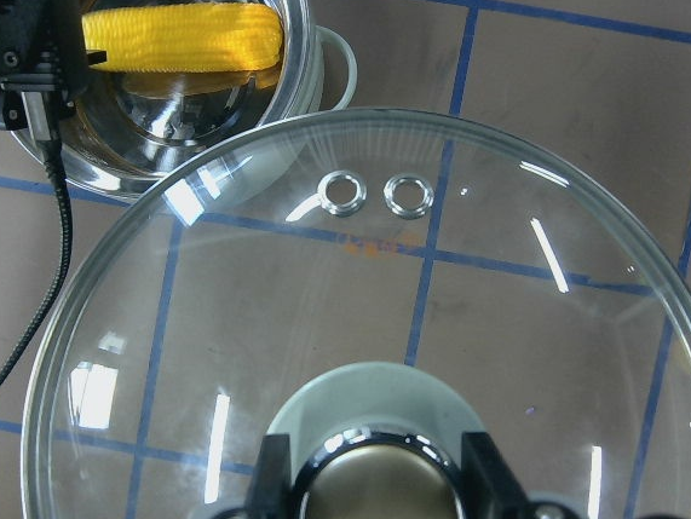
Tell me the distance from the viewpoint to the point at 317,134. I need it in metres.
0.226 m

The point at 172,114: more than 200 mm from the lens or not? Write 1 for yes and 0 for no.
1

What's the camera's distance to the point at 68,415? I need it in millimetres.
218 mm

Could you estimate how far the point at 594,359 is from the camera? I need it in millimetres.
470 mm

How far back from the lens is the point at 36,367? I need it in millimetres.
211 mm

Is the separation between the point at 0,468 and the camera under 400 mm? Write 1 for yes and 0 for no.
0

